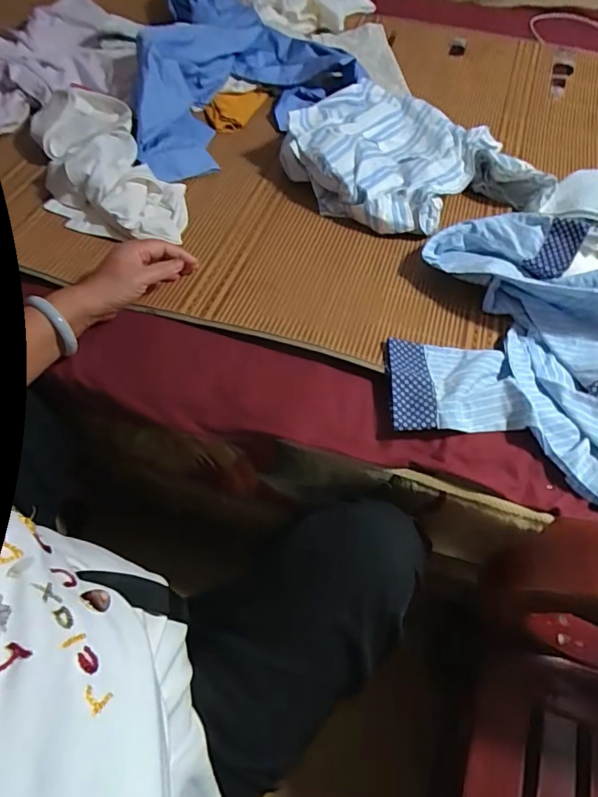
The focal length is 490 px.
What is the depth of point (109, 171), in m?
0.70
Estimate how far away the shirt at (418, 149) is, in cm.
79.5
